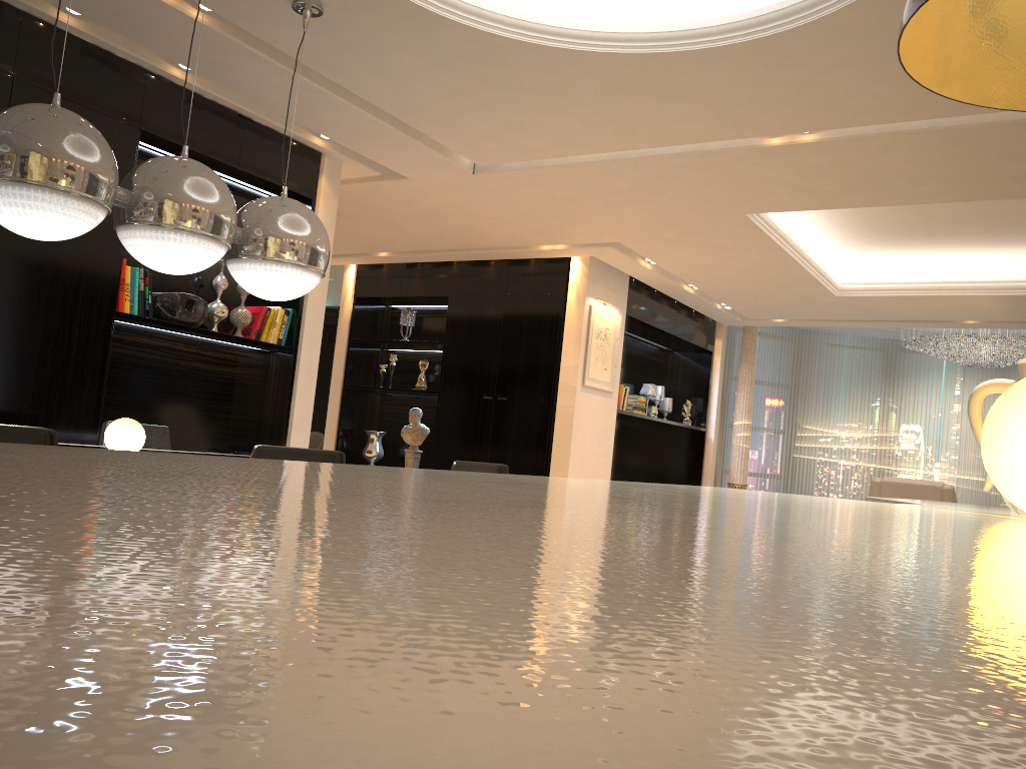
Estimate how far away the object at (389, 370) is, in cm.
902.1
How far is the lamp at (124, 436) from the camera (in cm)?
293.7
